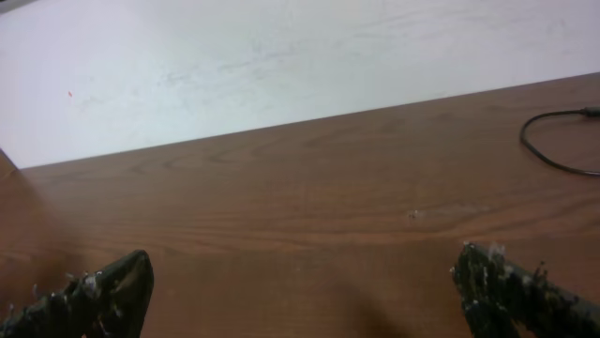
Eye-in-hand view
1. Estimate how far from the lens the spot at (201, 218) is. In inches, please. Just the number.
17.3
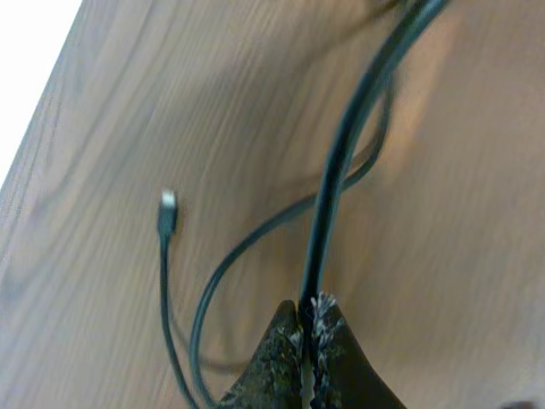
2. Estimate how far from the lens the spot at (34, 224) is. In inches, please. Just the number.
13.2
